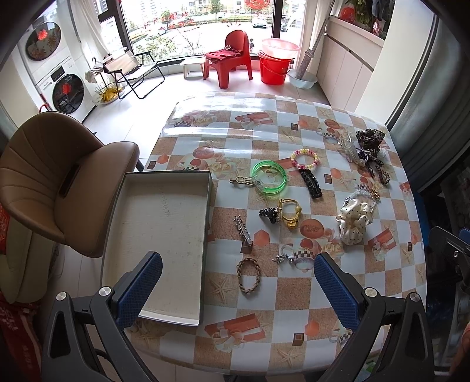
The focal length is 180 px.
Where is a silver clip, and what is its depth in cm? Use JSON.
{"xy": [240, 226], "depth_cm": 33.7}
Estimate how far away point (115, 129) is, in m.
1.323
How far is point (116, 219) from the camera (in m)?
0.327
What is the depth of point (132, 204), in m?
0.361
